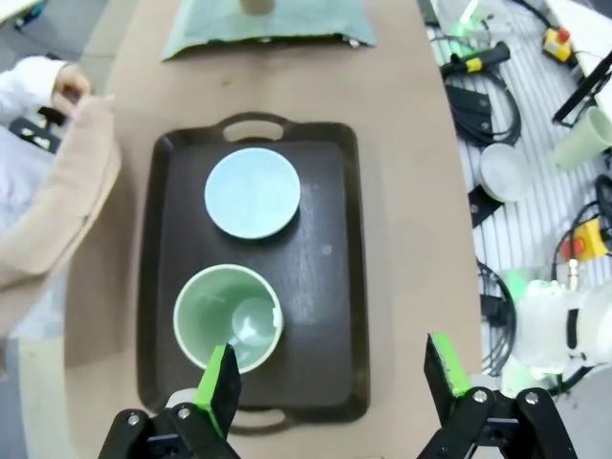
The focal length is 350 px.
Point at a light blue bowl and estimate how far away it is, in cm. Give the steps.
Location: (251, 190)
Opposite edges: (204, 193), (299, 193)
Size in pixels = 299 - 204 = 95 px
True size ~ 11.5 cm
Depth = focal length * true size / size in pixels = 350 * 11.5 / 95 = 42.4 cm
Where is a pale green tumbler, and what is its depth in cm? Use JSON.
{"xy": [589, 138], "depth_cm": 50.1}
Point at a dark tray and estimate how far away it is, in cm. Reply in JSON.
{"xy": [316, 377], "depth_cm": 40.1}
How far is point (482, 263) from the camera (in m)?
0.563
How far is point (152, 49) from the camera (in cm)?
54.7
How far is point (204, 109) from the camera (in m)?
0.505
